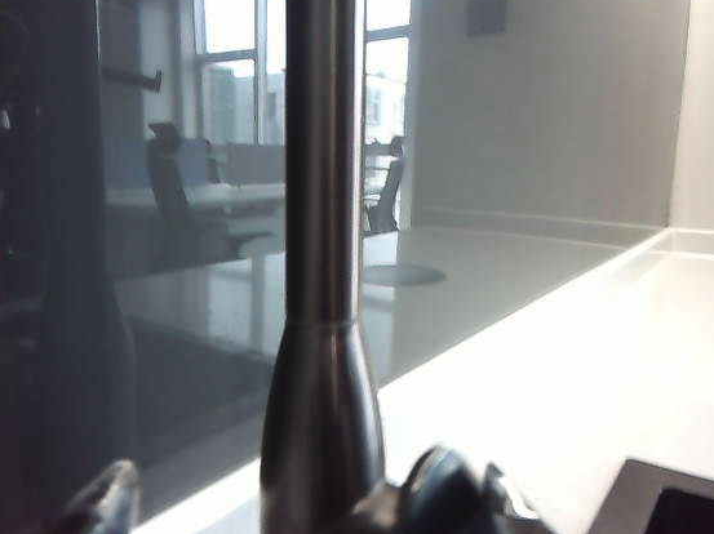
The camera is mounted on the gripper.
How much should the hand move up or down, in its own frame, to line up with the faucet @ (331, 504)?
Shift 2.8in down.
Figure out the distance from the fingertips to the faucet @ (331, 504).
The faucet @ (331, 504) is 3.5in away.
